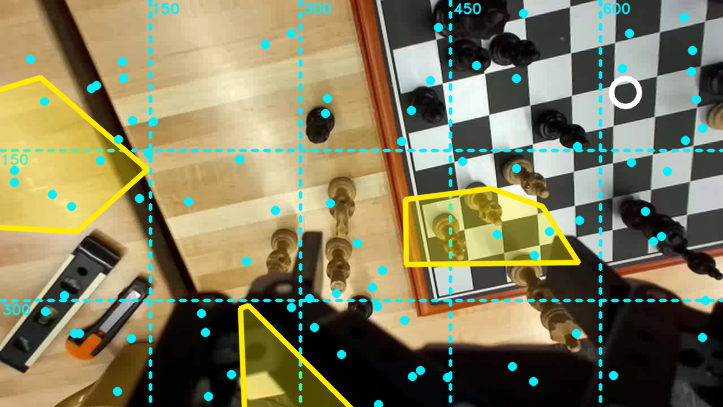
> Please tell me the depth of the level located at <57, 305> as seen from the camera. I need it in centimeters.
48.1cm
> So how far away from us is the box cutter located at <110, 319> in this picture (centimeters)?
49.5cm
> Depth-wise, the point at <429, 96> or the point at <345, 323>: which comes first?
the point at <345, 323>
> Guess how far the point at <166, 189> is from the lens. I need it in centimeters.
44.2cm
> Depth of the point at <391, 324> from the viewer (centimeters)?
52.6cm
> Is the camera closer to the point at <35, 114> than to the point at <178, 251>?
yes
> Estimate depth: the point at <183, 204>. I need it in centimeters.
45.0cm
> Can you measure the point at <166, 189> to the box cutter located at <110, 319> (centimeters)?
18.6cm
